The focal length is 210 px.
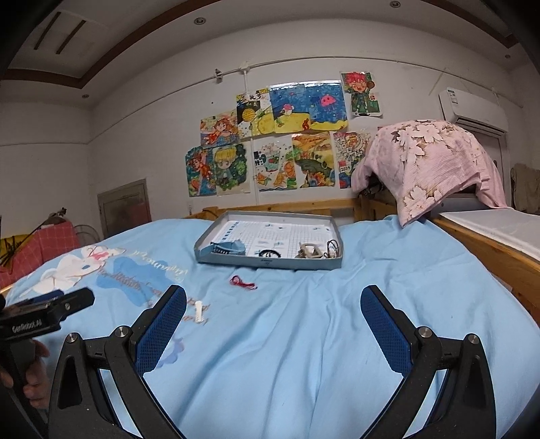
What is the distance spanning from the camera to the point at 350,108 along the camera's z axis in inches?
45.37

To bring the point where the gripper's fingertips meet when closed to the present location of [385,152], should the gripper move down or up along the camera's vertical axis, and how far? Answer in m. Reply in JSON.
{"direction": "up", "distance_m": 0.310}

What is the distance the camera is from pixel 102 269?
0.342 metres

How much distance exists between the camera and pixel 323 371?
7.05 inches

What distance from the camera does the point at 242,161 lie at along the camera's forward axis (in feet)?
4.536

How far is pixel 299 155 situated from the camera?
1300mm

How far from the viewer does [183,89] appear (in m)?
1.340

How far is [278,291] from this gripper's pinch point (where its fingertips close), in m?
0.246

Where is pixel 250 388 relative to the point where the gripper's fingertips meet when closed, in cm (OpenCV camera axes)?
(-2.2, 11.9, 2.8)

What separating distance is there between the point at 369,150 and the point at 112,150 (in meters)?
2.335

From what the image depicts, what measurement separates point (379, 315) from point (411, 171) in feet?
1.892

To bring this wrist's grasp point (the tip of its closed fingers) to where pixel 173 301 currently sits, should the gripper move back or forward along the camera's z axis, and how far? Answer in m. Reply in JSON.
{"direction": "back", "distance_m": 0.041}

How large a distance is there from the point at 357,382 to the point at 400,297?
13.4cm

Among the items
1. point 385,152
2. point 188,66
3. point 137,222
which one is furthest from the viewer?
point 137,222

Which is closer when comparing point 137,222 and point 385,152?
point 385,152

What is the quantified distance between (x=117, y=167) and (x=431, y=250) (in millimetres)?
2409

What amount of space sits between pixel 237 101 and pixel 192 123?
0.396 metres

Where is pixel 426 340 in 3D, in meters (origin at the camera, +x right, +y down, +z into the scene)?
(0.057, 0.042, 0.052)

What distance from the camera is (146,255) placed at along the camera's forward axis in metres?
0.455

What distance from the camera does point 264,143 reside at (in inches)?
52.17

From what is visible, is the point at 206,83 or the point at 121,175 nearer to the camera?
the point at 206,83

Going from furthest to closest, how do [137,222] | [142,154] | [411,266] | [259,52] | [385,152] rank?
[137,222]
[142,154]
[259,52]
[385,152]
[411,266]

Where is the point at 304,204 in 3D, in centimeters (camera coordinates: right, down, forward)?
(21.2, -15.4, 132.6)

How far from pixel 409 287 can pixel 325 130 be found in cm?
123.2

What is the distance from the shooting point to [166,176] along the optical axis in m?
1.530

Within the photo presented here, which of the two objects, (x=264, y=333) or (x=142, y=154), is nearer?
(x=264, y=333)

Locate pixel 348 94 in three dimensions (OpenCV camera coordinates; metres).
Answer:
(0.517, -0.907, 1.131)
